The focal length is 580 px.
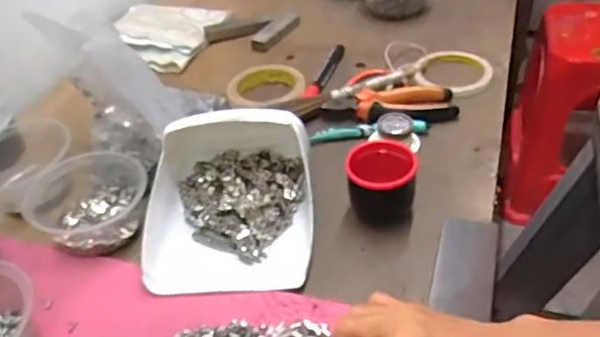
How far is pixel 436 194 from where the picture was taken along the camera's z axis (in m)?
0.578

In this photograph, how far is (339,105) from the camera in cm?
67.6

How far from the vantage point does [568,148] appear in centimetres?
166.1

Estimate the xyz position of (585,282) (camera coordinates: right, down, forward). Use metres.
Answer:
(0.573, 0.229, 1.154)

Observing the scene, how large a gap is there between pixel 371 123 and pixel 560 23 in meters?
0.854

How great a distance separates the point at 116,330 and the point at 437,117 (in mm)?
402

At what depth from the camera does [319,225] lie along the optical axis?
0.547m

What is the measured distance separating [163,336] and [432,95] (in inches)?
16.27

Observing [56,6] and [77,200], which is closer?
[77,200]

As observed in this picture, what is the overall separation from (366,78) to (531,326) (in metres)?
0.408

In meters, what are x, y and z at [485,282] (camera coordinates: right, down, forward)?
(0.155, 0.096, 0.481)

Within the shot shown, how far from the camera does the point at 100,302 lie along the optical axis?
502mm

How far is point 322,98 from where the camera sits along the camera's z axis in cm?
68.6

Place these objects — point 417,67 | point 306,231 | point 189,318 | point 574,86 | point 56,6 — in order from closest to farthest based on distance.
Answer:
1. point 189,318
2. point 306,231
3. point 417,67
4. point 56,6
5. point 574,86

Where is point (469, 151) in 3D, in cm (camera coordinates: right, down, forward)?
(18.3, -1.9, 61.9)

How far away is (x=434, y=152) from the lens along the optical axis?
0.619 meters

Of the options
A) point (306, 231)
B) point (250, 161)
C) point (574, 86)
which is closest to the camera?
point (306, 231)

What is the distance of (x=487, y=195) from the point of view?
564mm

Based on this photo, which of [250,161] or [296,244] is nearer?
[296,244]

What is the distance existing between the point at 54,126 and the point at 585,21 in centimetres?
116.3

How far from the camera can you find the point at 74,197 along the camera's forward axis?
602mm

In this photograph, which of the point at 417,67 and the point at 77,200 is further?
the point at 417,67

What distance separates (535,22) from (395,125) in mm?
1538
